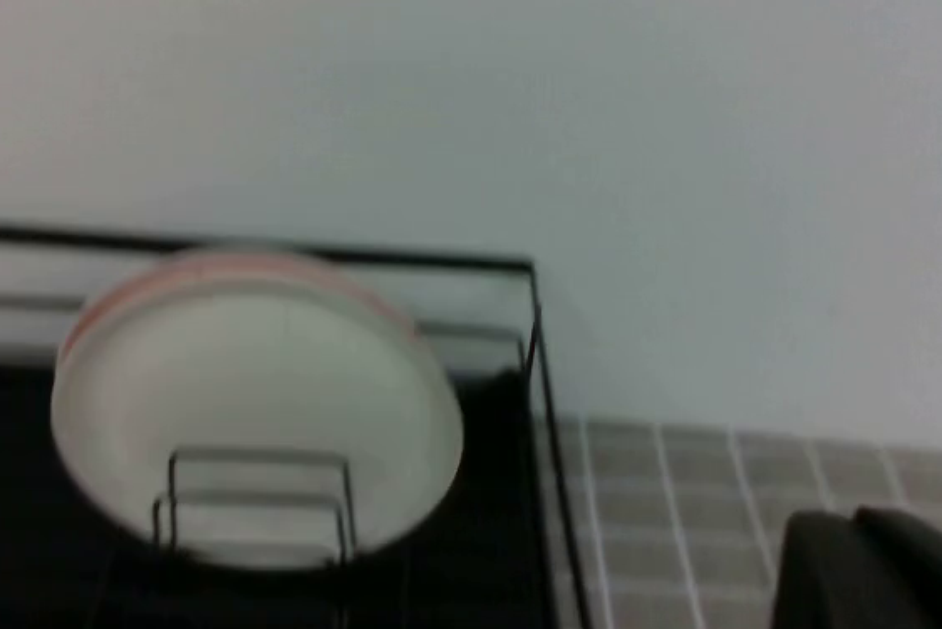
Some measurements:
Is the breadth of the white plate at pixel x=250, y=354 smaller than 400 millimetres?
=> Yep.
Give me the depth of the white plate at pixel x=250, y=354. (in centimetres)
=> The camera is 45.5 centimetres from the white plate at pixel x=250, y=354.
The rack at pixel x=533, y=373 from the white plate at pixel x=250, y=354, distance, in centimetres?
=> 22.0 centimetres or so.
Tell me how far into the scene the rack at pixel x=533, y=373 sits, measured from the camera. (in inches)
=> I'd estimate 24.5 inches.
